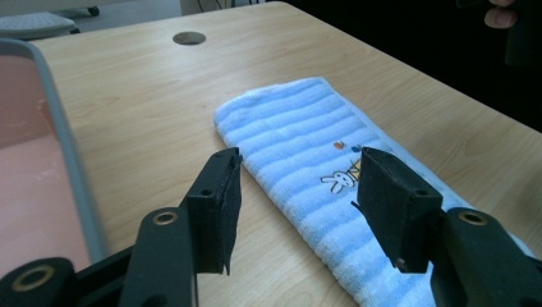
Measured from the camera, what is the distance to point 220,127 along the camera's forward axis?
26.5 centimetres

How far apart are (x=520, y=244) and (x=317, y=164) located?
0.171 m

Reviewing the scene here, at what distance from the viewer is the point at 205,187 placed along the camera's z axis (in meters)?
0.075

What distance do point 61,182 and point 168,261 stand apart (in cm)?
22.4

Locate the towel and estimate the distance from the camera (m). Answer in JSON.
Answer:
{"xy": [332, 173], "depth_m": 0.234}

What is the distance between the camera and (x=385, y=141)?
0.269m

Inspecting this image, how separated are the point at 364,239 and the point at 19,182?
26.8 cm

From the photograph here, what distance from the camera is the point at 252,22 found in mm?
486

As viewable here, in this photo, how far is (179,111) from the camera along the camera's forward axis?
0.985 feet

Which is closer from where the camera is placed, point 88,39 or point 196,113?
point 196,113

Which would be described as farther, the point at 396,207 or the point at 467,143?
the point at 467,143

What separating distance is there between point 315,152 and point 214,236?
0.608ft

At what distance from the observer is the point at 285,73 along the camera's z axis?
373mm

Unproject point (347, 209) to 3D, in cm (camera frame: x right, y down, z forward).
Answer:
(5.7, 4.2, 21.0)

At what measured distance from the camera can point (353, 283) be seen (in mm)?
172

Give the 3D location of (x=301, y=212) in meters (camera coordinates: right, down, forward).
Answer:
(0.021, 0.043, 0.200)

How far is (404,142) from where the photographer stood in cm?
29.5

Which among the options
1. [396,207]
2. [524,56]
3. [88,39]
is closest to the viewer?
[396,207]
